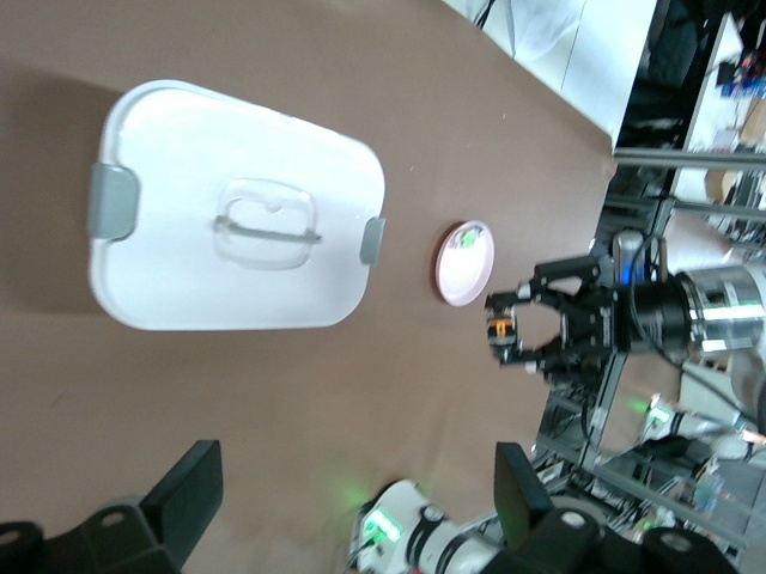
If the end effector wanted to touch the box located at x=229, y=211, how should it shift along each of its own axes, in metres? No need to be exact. left 0.15m / up 0.12m / forward 0.32m
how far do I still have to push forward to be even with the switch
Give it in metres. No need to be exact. 0.29m
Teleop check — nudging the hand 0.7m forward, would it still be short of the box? no
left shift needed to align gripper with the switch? no
